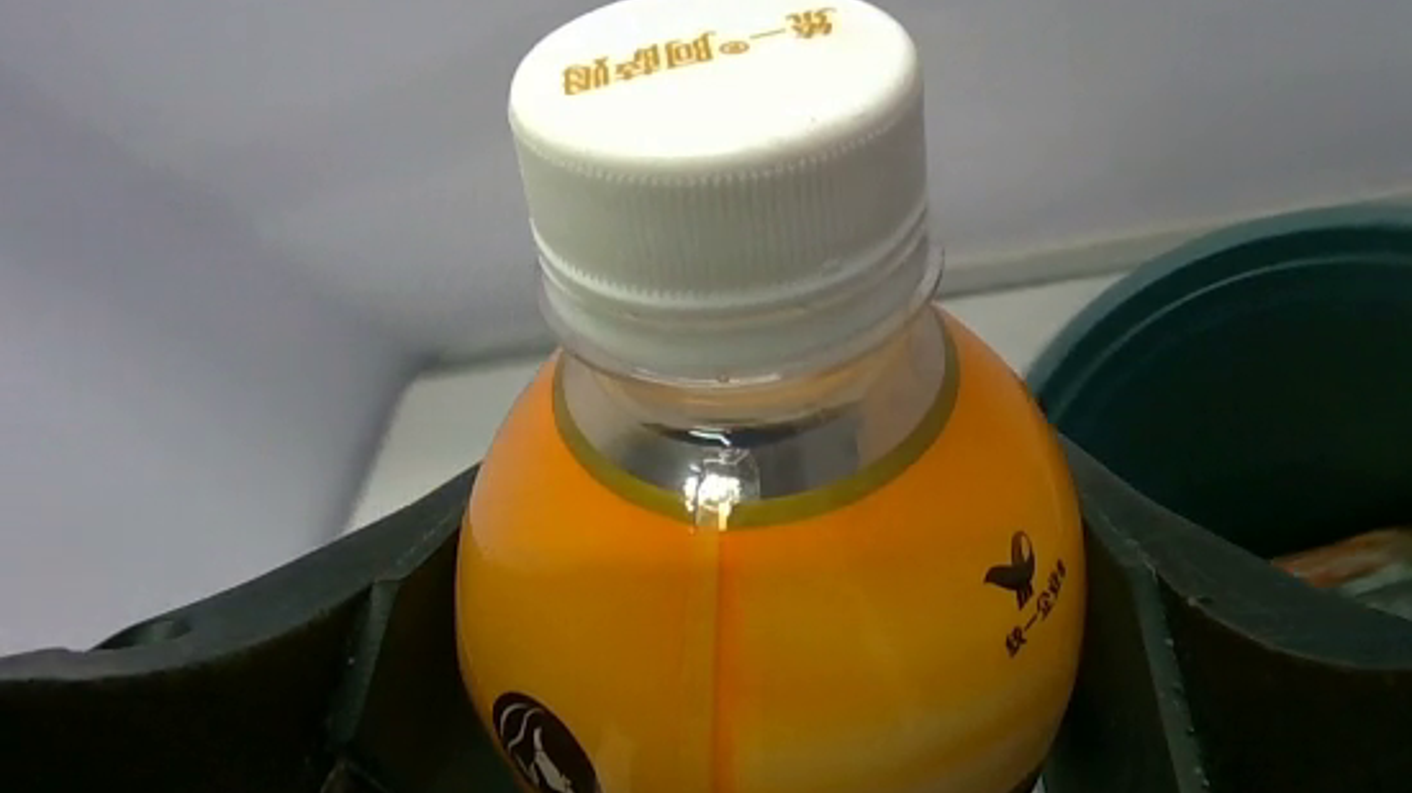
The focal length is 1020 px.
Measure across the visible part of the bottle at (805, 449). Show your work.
True span ≈ 5.6 cm
Edges: (491, 449), (1059, 449)
Span in the image = 1059 - 491 = 568 px
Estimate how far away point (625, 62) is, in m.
0.080
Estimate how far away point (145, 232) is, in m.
0.835
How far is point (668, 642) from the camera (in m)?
0.079
